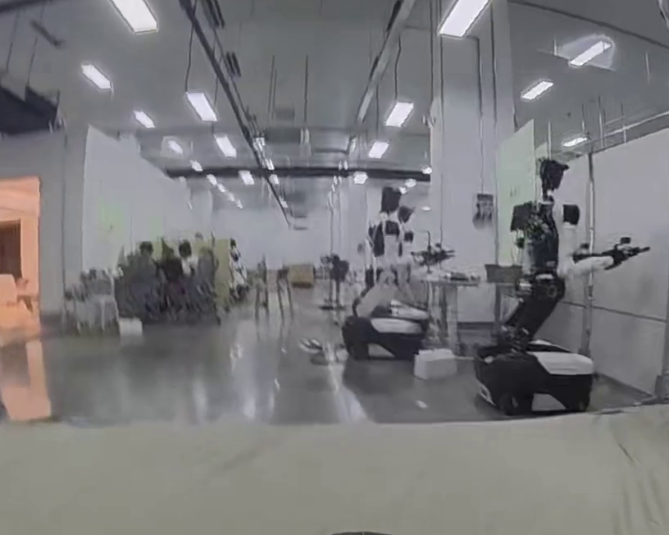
What's the camera depth reading for the surface at (637, 181)? Round it.
2.7 metres
how far apart the surface at (422, 344) and the surface at (43, 266)
Round it.
6.1 metres
At what distance from the camera does the surface at (422, 344) appear? Round it.
4.1 metres
What distance is the surface at (49, 157) from the camera at? Round it.
6.6 metres
Along the viewing direction, how far away is the surface at (623, 165)? Round it.
2.9 metres
How far is the surface at (53, 92) from me, looking through this camera? Round it.
7.0 metres
depth from camera for the surface at (2, 188)
Round it.
6.6 metres
